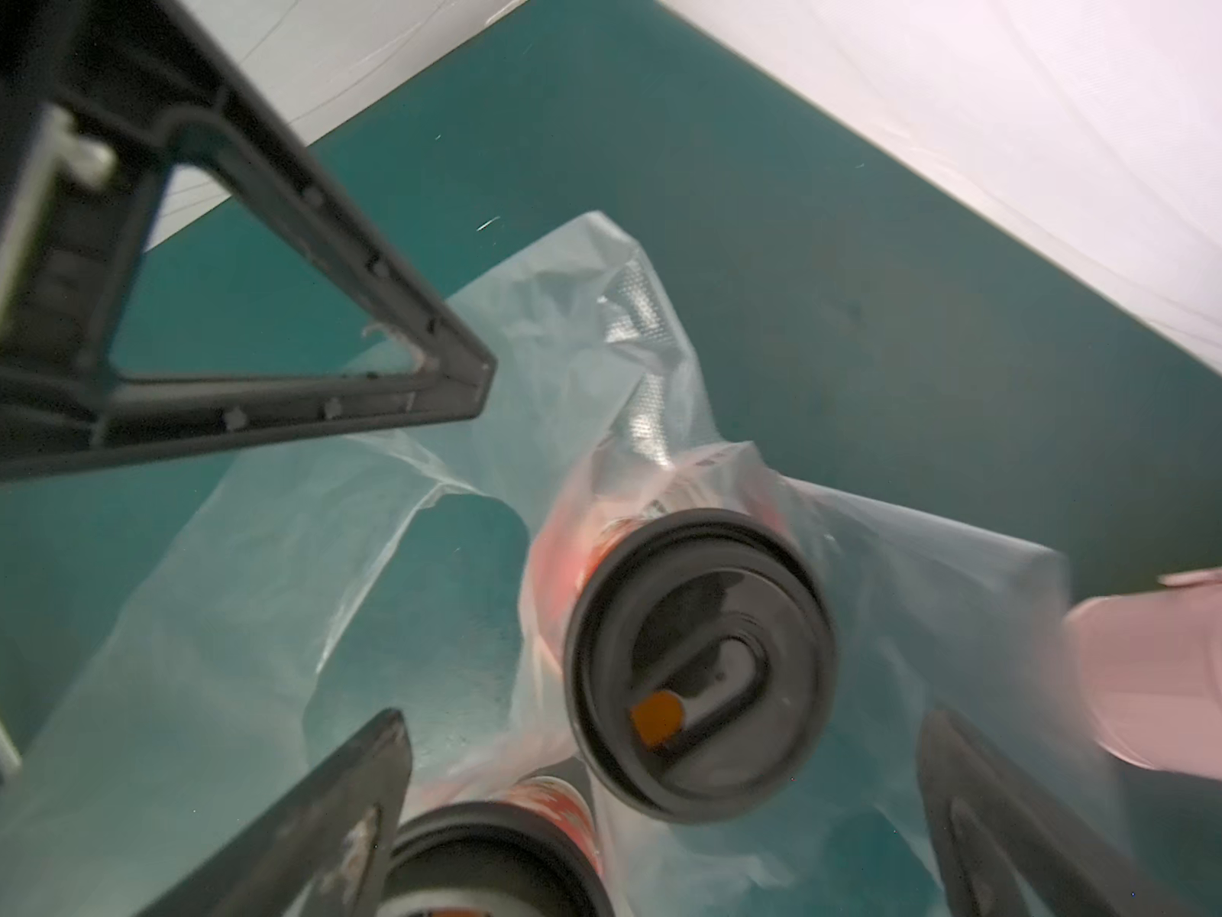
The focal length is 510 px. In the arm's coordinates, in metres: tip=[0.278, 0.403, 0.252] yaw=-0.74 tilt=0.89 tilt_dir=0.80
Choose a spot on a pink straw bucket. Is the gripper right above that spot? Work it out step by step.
Pink straw bucket: pixel (1161, 699)
Where the gripper would land: (640, 711)
Offset right in the picture ≈ 0.274 m
Offset up in the picture ≈ 0.008 m
Picture right, in the arm's axes = (cos(yaw), sin(yaw)) = (cos(-0.74), sin(-0.74)) = (0.738, -0.674)
Picture up, in the arm's axes = (-sin(yaw), cos(yaw)) = (0.674, 0.738)
Move = offset right · picture right + offset up · picture up = 0.274 · (0.738, -0.674) + 0.008 · (0.674, 0.738) = (0.208, -0.179) m
Goal = tip + move = (0.278, 0.403) + (0.208, -0.179) = (0.486, 0.224) m
Distance to move = √(0.208² + (-0.179)²) = 0.274 m
Lined up (within 0.02 m)? 0.274 ≥ 0.02, so no
